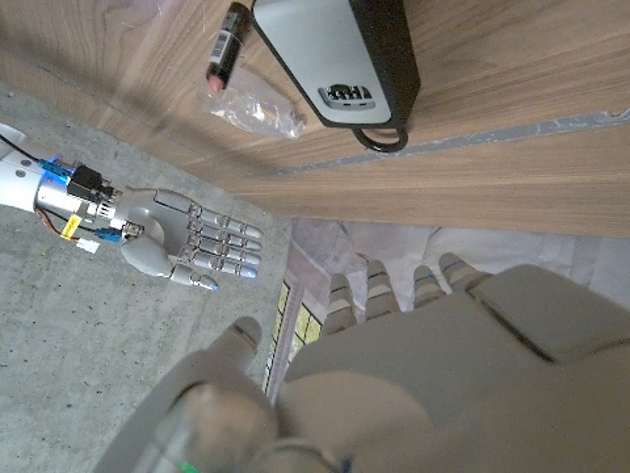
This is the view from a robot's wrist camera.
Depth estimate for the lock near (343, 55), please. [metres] 0.196 m
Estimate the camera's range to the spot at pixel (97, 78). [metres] 0.467 m
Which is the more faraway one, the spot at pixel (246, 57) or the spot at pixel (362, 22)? the spot at pixel (246, 57)
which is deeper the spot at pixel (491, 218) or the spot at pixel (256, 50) the spot at pixel (491, 218)
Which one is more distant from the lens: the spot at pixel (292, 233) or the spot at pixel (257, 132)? the spot at pixel (292, 233)
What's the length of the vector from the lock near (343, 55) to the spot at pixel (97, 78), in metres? 0.447 m
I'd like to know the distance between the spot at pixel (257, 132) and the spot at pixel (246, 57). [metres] 0.066 m
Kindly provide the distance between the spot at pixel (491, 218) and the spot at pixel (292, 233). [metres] 0.622 m
